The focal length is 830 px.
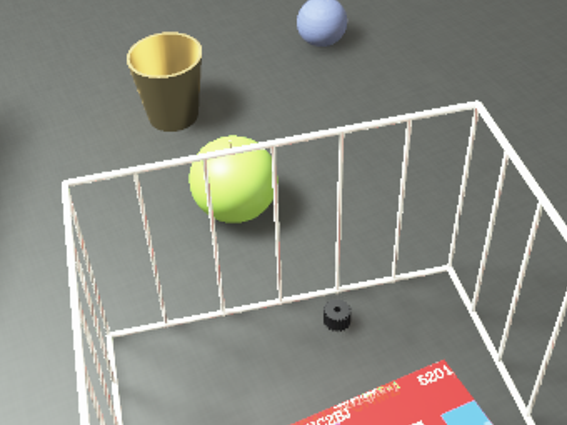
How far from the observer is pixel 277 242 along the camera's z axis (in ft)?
2.154

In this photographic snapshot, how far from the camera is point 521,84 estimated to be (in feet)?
2.978

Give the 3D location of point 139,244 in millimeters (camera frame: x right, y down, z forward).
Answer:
(-134, 29, 765)

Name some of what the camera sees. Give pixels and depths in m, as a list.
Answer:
- ball (322, 22): 0.923 m
- gear (337, 315): 0.689 m
- cup (167, 92): 0.822 m

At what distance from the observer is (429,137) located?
33.65 inches

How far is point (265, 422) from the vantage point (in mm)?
642

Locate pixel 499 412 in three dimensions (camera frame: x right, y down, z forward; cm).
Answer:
(15.6, 14.6, 64.8)

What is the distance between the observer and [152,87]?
817 mm

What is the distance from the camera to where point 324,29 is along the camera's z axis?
926 mm

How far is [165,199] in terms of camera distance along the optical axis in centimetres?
80.4

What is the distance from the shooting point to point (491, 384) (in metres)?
0.664
